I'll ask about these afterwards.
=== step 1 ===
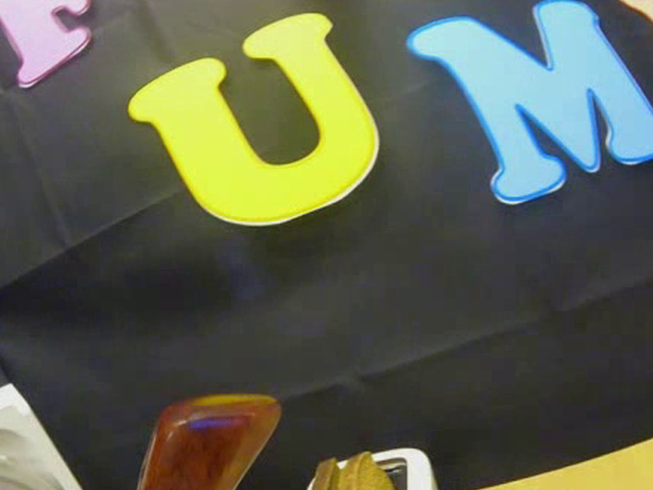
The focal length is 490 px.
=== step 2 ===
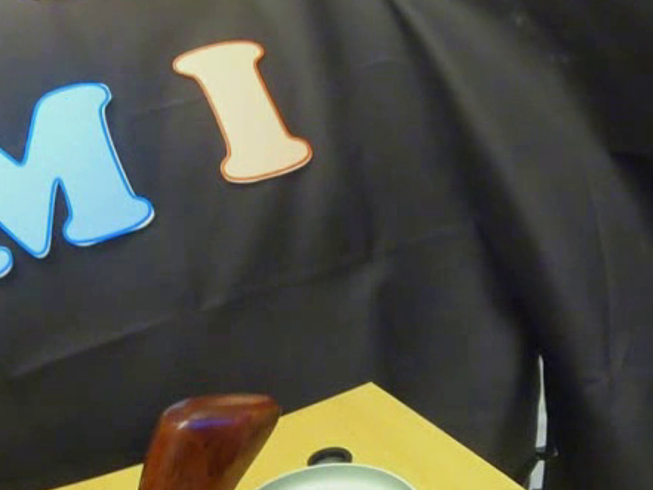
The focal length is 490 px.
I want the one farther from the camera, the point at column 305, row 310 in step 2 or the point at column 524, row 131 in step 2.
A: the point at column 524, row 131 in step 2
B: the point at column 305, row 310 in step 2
B
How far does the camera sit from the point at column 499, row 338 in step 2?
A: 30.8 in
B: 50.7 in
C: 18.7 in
A
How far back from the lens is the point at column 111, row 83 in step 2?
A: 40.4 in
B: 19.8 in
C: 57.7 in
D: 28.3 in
D
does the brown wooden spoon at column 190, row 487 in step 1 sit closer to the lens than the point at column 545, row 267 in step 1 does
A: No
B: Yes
B
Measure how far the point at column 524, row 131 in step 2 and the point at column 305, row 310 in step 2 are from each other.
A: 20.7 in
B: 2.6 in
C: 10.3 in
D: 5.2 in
A
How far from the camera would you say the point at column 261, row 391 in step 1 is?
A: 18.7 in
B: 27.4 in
B
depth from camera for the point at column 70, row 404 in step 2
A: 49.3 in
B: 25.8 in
B
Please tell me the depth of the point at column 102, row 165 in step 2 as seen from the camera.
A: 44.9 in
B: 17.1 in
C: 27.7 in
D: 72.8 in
C
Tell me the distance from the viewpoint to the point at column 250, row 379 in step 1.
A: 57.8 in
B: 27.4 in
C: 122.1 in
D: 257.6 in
B
